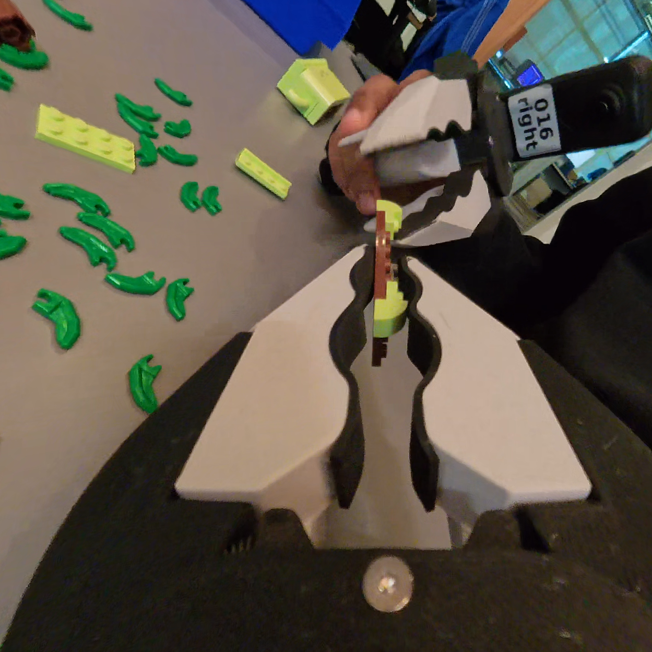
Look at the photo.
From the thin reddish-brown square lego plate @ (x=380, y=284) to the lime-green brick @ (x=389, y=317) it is 11 millimetres.
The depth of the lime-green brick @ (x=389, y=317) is 120 millimetres.
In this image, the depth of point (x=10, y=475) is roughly 116 millimetres.
